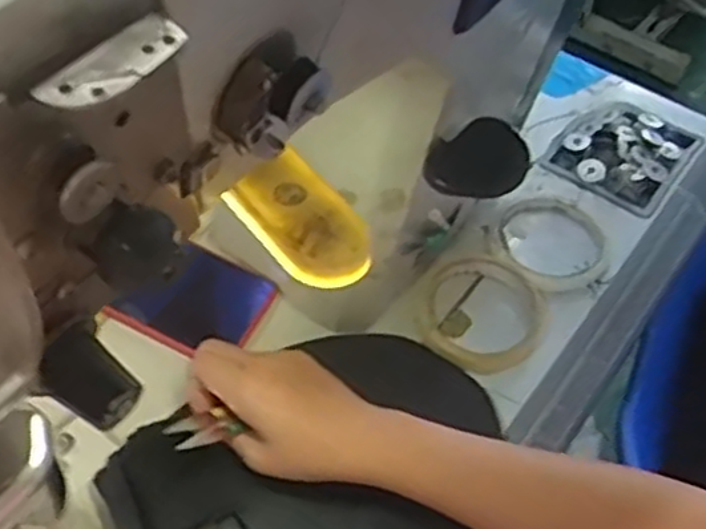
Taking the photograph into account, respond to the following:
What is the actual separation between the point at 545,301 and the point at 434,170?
0.24 m

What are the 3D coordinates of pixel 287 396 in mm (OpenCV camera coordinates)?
(-37, 76, 517)

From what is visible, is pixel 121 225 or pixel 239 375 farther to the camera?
pixel 239 375

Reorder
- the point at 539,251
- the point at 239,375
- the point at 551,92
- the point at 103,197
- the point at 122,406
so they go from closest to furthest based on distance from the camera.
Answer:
the point at 103,197 < the point at 122,406 < the point at 239,375 < the point at 539,251 < the point at 551,92

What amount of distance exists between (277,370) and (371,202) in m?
0.12

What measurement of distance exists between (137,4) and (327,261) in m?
0.13

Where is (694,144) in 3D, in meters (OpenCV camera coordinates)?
(0.287, -0.101, 0.759)

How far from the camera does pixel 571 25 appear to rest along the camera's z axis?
1.96m

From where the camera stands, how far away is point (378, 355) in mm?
634

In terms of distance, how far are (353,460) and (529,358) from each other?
0.18m

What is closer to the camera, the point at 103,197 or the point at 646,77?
the point at 103,197

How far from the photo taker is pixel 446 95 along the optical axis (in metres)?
0.46

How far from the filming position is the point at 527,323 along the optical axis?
65.6 centimetres

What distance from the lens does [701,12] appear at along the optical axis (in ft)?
6.48

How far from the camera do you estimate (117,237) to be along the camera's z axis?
22.1cm

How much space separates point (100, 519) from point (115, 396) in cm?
30.9

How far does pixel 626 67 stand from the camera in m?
2.01

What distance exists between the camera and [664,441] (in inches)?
30.25

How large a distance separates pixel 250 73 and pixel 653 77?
1.92 m

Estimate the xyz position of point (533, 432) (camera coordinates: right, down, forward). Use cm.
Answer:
(12.4, 11.6, 62.0)

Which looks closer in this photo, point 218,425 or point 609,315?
point 218,425

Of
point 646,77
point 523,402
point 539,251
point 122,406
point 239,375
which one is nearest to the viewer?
point 122,406

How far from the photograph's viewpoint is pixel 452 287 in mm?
672
